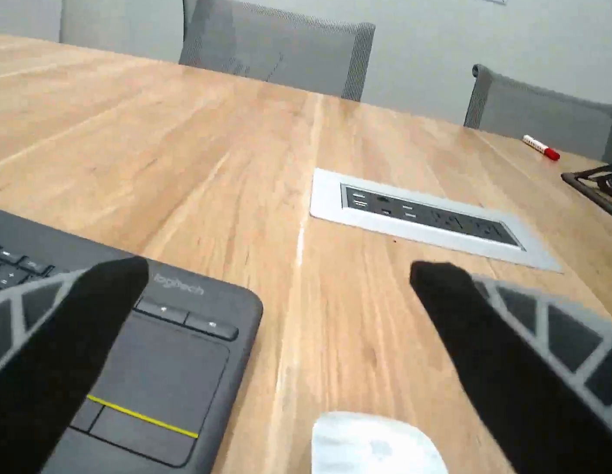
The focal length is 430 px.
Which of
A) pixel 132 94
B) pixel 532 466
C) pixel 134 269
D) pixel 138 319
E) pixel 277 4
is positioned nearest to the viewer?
pixel 532 466

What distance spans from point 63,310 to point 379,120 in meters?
0.778

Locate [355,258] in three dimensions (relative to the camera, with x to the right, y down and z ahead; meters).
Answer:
(0.039, 0.017, 0.335)

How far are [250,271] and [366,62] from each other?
2.679 ft

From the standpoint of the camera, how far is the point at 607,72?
4.625 ft

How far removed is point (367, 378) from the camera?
233 mm

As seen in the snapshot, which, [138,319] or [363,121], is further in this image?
[363,121]

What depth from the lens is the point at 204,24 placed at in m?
0.939

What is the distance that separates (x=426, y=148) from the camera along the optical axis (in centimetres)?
68.4

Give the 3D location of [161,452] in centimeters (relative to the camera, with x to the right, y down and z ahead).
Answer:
(-5.2, 8.0, 15.6)

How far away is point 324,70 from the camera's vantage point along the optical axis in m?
0.966

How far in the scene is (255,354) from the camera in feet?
0.750

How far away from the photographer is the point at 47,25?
218.2cm

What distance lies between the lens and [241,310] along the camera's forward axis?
225 millimetres

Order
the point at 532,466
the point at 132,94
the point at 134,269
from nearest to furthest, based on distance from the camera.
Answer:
the point at 532,466, the point at 134,269, the point at 132,94

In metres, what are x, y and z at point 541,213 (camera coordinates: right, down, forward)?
(0.299, -0.024, 0.531)

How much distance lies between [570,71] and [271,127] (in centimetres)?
166.4

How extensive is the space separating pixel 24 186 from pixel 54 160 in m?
0.056

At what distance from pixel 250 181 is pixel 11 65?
0.498 meters

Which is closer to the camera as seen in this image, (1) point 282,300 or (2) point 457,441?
(2) point 457,441

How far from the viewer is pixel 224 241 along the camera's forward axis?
312 mm

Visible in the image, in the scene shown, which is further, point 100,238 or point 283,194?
point 283,194
